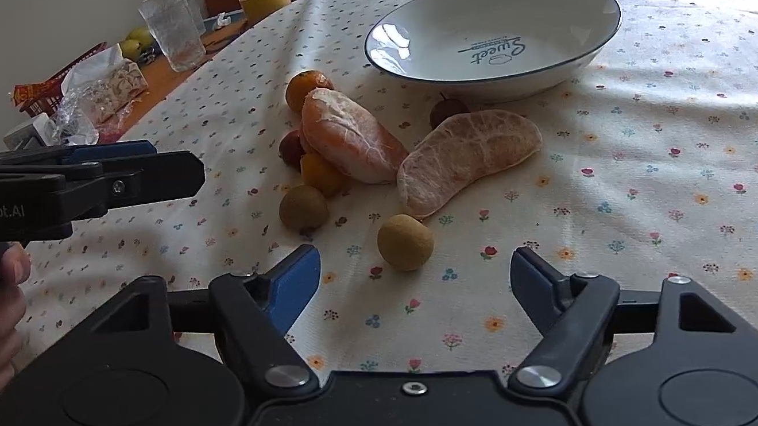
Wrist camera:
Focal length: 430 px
**From the camera's point of view, does the yellowish round fruit at x=402, y=241 need to move closer or farther to get to the white bowl at x=502, y=39?**
Farther

**If the fingers spread to 56 millimeters, is the yellowish round fruit at x=402, y=241 too wide for them?**
No

**Moving the yellowish round fruit at x=402, y=241 toward the white bowl at x=502, y=39: up or down, as seen in the picture?**
Up

**Should the white bowl at x=502, y=39 be slid right or left to be centred horizontally, assuming the camera doesn't move?**
Left

